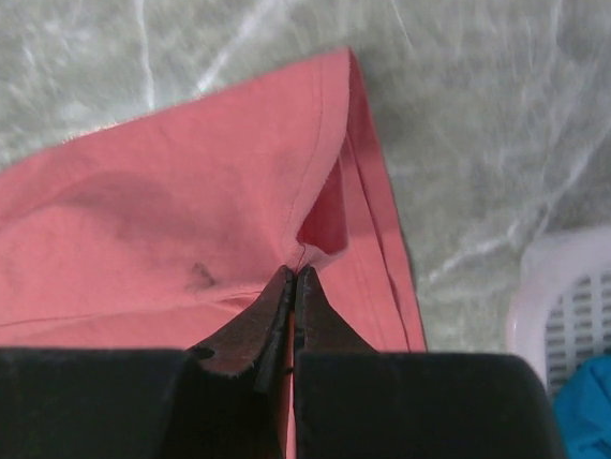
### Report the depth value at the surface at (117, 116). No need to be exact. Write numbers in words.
twenty-six centimetres

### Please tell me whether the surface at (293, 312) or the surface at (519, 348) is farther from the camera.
the surface at (519, 348)

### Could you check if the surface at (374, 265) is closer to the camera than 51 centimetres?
yes

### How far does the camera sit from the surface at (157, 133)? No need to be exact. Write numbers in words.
twenty-six centimetres

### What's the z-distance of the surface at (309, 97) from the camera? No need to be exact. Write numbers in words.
twenty-three centimetres

